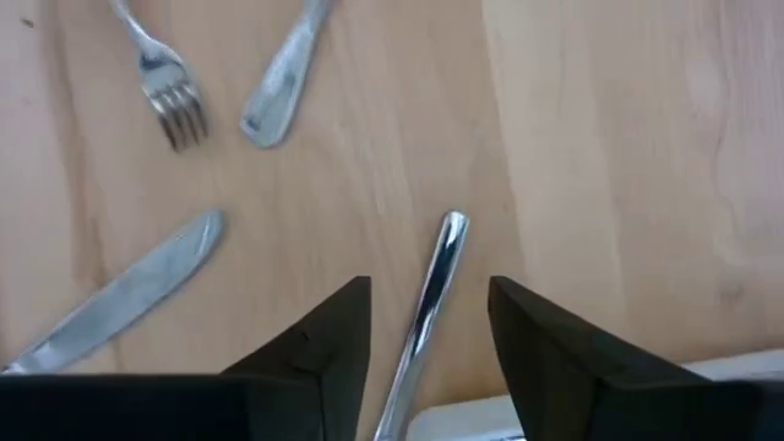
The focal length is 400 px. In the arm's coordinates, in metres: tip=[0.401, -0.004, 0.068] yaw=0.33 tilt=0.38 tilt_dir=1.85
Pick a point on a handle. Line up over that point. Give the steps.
Handle: pixel (436, 288)
Spot straight below the gripper: (414, 267)
Gap right in the picture ≈ 0.010 m
Gap up in the picture ≈ -0.009 m
Picture right, in the arm's axes = (cos(yaw), sin(yaw)) = (cos(0.33), sin(0.33)) = (0.946, 0.324)
Picture up, in the arm's axes = (-sin(yaw), cos(yaw)) = (-0.324, 0.946)
Move = gap right * picture right + gap up * picture up = 0.010 * (0.946, 0.324) + (-0.009) * (-0.324, 0.946) = (0.012, -0.005) m
Target = tip + move = (0.401, -0.004) + (0.012, -0.005) = (0.413, -0.009) m
Length of the move = sqrt(0.012^2 + (-0.005)^2) = 0.013 m
Already lined up (within 0.02 m)? 0.013 < 0.02, so yes
